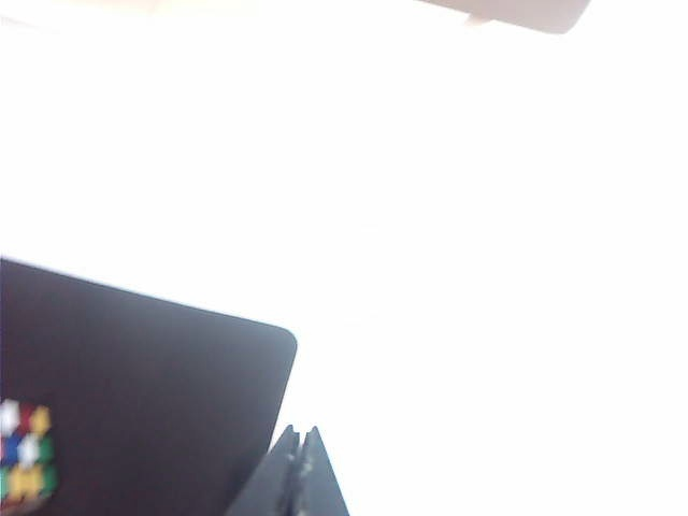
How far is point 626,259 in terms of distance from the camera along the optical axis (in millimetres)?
434

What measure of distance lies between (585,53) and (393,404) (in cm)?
42.5

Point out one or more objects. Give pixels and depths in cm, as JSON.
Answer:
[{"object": "cube", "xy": [23, 449], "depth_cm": 31.9}]

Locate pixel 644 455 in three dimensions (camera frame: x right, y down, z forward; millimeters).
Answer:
(222, 150, 370)

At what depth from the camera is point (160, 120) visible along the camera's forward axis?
0.46 meters

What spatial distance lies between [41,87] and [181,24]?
5.85 inches

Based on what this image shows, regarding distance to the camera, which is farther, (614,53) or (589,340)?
(614,53)

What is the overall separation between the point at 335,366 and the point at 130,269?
18.6 cm

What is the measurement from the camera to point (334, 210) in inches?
17.14

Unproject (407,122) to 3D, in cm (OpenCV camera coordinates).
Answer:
(5.6, -13.1, 47.7)

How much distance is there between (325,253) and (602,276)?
0.24 m

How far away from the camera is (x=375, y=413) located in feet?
1.21

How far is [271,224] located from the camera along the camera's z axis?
42.6cm

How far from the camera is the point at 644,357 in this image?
1.315 ft

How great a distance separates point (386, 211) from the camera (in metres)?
0.44

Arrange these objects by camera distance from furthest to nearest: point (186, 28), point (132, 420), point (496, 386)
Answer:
point (186, 28) → point (496, 386) → point (132, 420)

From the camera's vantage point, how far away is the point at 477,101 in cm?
49.3

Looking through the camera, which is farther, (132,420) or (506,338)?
(506,338)
